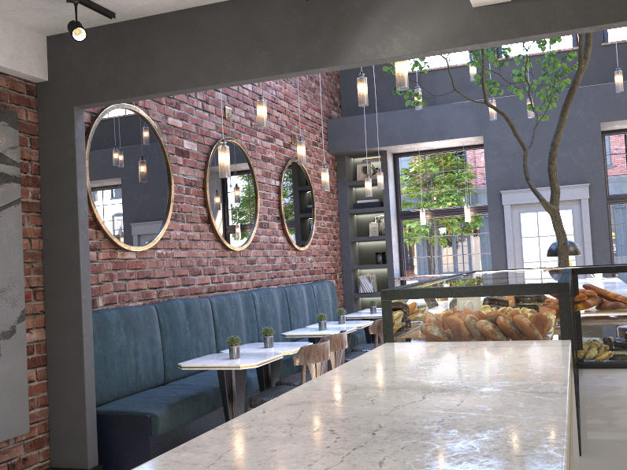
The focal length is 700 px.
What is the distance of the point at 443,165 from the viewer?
1046 centimetres

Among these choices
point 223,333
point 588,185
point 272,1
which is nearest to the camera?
point 272,1

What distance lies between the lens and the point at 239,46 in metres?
4.19

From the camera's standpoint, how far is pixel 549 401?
1.09 meters

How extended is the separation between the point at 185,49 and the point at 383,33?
1258 millimetres

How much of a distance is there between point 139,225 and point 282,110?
11.6ft

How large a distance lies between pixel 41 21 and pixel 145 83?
761 mm

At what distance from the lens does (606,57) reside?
9.67 meters

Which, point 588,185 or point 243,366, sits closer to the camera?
point 243,366

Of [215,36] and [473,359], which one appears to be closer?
[473,359]

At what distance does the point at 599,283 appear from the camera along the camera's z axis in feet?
10.1

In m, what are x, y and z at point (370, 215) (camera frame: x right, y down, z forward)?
(0.89, -0.31, 10.83)

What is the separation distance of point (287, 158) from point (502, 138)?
116 inches

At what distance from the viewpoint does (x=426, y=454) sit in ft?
2.74

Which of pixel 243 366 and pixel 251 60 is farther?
pixel 243 366

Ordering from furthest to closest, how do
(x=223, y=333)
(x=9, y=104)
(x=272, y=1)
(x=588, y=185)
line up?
(x=588, y=185), (x=223, y=333), (x=9, y=104), (x=272, y=1)

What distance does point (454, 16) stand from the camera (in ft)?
12.3

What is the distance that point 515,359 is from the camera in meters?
1.54

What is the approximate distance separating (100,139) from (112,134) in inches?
6.4

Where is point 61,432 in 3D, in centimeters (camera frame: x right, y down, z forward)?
(-164, 129, 459)

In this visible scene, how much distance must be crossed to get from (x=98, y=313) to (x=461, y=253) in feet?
21.5

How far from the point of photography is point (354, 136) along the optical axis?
1016 centimetres

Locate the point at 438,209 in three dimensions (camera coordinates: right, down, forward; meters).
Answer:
(1.87, -0.38, 10.44)
